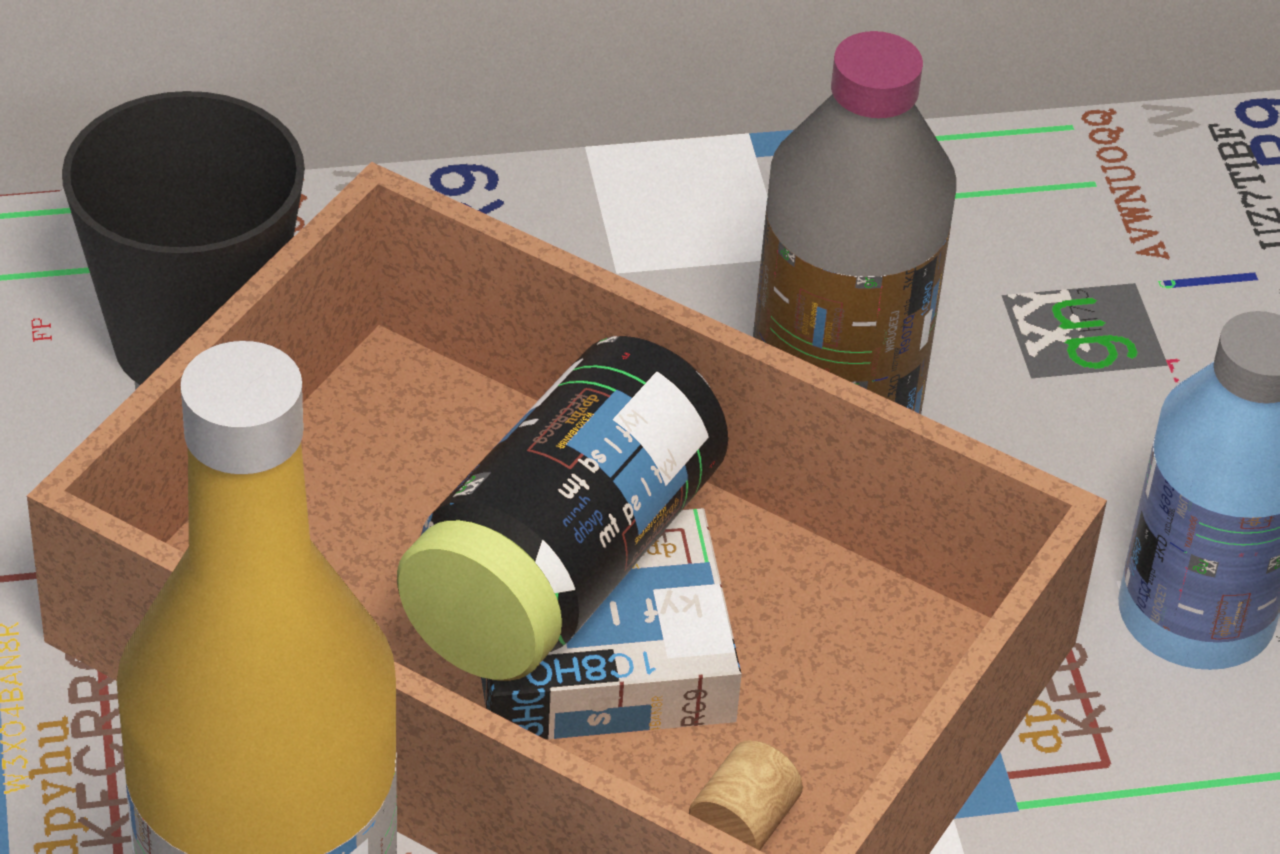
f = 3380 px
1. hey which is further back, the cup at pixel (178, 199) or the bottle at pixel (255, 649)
The cup
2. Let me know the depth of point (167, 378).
115.8 centimeters
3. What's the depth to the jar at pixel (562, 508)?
110.7 centimeters
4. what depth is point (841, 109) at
114.7 centimeters
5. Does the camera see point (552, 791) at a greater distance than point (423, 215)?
No
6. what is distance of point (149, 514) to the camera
118.1 centimeters
